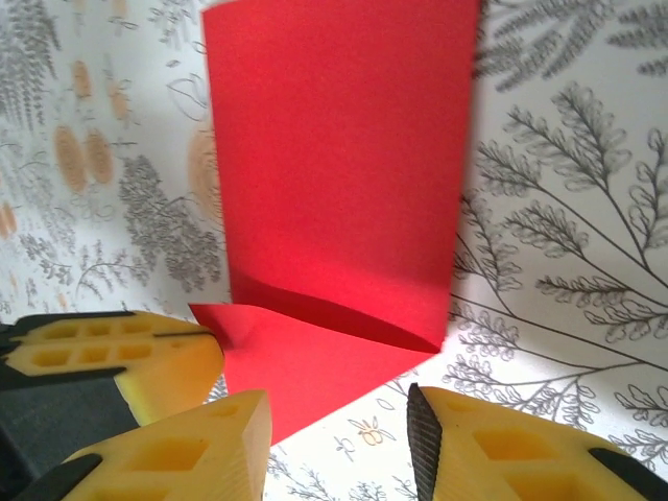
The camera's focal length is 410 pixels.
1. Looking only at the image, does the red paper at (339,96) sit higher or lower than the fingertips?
In the image, the red paper at (339,96) appears higher than the fingertips.
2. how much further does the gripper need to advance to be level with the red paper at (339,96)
Looks like 5.3 cm.
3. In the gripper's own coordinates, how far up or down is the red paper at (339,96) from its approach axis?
Go 6.2 cm up.
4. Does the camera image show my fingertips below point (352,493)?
No.
